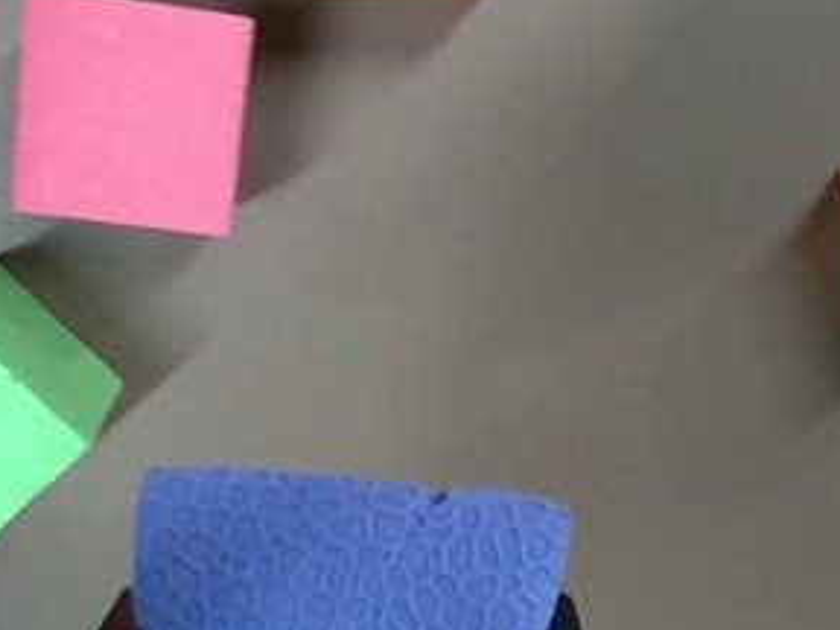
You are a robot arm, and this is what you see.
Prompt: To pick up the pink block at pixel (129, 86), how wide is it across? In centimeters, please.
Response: 5.9 cm.

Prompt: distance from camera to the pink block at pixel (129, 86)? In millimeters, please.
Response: 303 mm.

